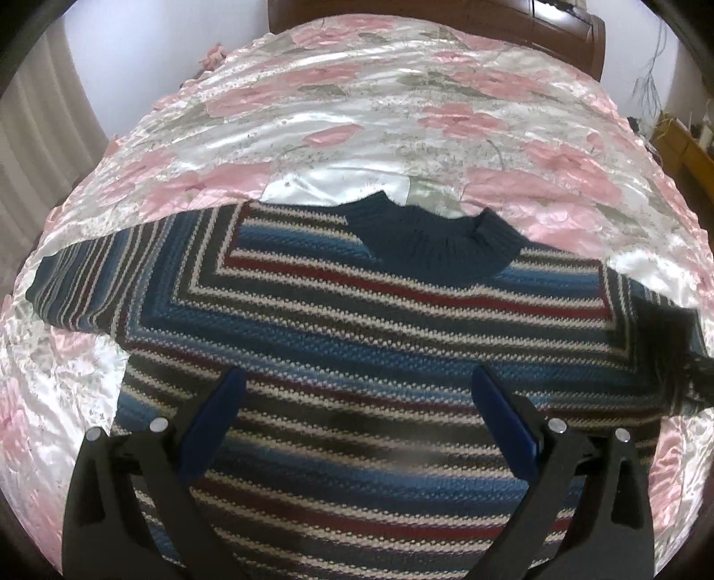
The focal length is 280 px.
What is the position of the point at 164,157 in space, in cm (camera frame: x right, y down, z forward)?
(-35.6, -25.1, 36.5)

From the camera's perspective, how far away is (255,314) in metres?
0.220

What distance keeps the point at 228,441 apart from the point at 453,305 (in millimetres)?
213

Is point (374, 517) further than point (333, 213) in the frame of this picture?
No

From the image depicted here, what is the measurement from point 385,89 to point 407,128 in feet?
0.608

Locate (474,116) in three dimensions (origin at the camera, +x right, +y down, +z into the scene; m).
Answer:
(0.223, -0.343, 0.414)

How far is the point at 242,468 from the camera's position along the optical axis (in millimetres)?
153

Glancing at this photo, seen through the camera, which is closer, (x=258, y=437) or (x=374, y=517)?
(x=374, y=517)

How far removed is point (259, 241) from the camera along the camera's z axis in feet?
0.847

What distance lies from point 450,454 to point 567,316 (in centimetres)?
17.3

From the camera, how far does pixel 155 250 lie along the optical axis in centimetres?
24.2

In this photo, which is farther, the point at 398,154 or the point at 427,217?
the point at 398,154

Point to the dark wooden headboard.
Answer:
(437, 17)

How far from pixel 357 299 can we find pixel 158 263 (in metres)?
0.212

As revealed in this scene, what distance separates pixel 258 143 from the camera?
1.169 ft

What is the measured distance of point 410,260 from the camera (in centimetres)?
25.2

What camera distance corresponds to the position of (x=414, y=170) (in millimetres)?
320

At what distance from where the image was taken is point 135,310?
19.8cm
